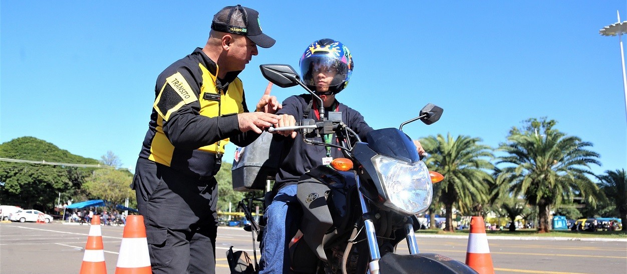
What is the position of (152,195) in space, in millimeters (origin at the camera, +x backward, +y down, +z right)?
(-2961, 337, -927)

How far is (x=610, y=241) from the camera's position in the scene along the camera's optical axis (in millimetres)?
19859

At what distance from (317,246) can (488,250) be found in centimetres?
222

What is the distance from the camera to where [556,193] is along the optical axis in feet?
99.2

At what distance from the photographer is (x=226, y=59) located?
10.5ft

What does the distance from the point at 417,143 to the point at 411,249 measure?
0.71 m

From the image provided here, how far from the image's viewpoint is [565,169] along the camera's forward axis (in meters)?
30.2

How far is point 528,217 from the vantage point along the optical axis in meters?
77.6

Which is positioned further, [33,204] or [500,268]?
[33,204]

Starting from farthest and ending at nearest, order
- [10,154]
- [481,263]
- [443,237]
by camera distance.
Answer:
[10,154] > [443,237] > [481,263]

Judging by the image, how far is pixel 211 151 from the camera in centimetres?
316

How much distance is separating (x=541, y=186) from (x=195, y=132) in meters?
30.9

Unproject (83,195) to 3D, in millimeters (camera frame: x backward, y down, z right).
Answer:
(-76688, 8663, -34240)

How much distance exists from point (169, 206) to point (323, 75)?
1.32 m

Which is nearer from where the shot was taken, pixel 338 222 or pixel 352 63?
pixel 338 222

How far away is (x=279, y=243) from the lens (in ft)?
9.93

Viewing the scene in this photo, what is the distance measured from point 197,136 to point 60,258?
8.44 m

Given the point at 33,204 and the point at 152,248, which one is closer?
the point at 152,248

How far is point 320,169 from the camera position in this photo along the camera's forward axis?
9.57 feet

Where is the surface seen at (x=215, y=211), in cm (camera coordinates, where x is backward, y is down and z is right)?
(-329, 47, -63)

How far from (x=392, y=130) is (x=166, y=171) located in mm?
1335

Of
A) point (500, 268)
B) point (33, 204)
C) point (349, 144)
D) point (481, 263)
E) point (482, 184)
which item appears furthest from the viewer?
point (33, 204)

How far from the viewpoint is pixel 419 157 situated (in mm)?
2588
